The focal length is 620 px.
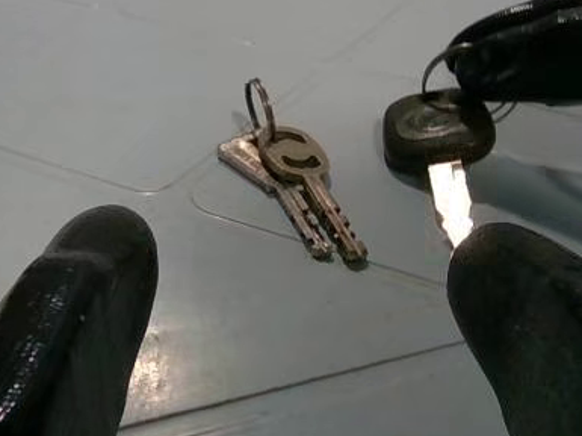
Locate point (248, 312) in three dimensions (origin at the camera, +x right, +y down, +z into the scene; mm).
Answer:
(-11, 23, 151)

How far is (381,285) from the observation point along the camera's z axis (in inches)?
6.47

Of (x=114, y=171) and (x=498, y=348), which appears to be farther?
(x=114, y=171)

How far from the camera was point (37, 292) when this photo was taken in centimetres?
6.9

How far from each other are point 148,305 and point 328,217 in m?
0.082

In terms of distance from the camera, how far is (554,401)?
7.7cm

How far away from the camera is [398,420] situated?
0.441 ft

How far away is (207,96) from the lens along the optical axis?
0.229 meters

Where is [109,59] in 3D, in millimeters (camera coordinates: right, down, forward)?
(-74, -64, 244)

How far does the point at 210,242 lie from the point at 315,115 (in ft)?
0.262

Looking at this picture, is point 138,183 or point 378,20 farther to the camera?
point 378,20

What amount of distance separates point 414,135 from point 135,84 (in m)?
0.107

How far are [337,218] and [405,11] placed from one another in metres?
0.193

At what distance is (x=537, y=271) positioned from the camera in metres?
0.083

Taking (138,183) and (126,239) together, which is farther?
(138,183)

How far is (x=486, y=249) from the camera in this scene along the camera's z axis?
0.098 meters

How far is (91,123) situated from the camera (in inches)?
8.10
